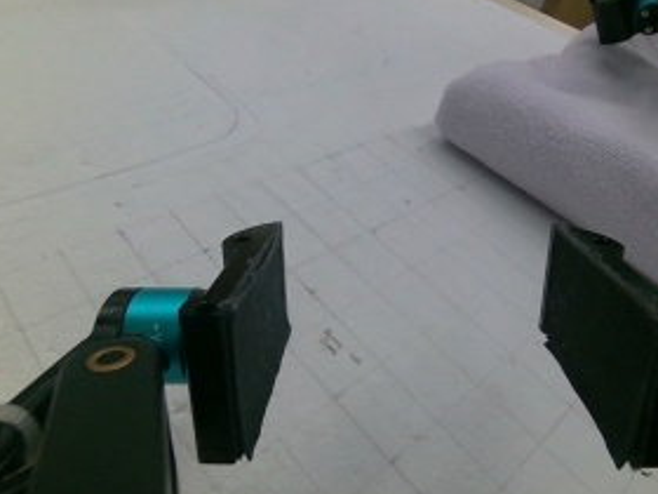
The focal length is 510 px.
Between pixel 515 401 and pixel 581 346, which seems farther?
pixel 515 401

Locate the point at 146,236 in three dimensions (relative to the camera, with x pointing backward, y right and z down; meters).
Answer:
(-0.186, -0.064, -0.004)

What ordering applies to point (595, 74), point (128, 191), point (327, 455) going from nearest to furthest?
point (327, 455), point (128, 191), point (595, 74)

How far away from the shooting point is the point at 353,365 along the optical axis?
15.9 centimetres

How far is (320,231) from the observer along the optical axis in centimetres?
20.1

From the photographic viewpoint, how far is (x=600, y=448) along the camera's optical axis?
0.489 ft

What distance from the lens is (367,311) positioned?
17.5cm

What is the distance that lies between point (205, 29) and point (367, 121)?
128 millimetres

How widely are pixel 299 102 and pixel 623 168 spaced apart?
16.0cm

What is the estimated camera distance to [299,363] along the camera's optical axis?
157 millimetres

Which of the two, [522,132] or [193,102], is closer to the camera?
[522,132]

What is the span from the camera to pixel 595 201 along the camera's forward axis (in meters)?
0.21

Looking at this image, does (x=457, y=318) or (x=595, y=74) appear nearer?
(x=457, y=318)

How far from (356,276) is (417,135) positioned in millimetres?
112

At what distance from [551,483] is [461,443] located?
2.7 cm

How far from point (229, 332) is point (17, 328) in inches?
4.34

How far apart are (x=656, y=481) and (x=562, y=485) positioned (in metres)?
0.03

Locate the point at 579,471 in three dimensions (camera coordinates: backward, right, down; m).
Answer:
(-0.143, 0.073, 0.065)

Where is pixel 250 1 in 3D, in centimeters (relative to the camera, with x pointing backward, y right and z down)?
(-36.3, -5.5, -17.5)

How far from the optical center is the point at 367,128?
263 millimetres

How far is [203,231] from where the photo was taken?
19.2 centimetres

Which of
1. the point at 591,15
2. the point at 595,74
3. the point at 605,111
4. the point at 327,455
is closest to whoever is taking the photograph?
the point at 327,455

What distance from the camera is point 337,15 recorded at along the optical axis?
372 mm
